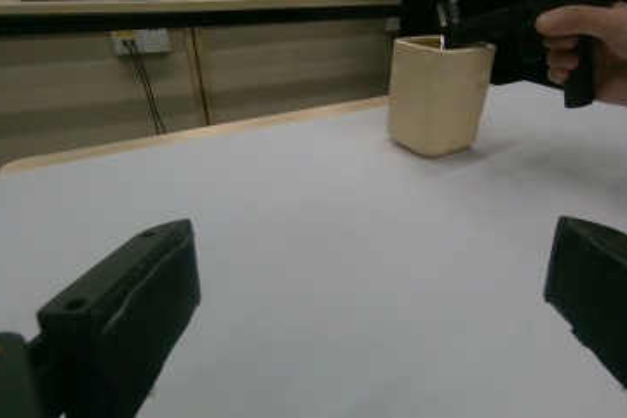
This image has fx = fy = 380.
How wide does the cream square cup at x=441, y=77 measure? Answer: 3.7 inches
